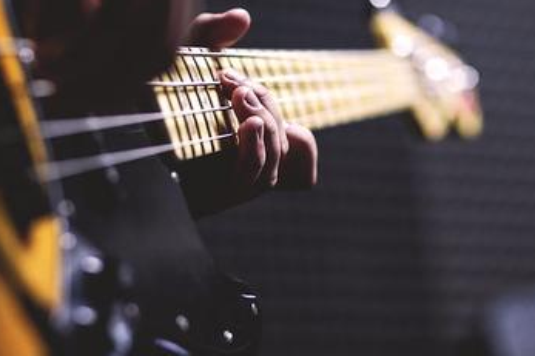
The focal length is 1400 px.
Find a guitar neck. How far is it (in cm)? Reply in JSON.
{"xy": [292, 91], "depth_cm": 92.3}
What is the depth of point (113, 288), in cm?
65.0
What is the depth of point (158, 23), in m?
0.606
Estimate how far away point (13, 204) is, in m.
0.617
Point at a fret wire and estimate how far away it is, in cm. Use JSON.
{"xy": [190, 100], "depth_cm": 78.3}
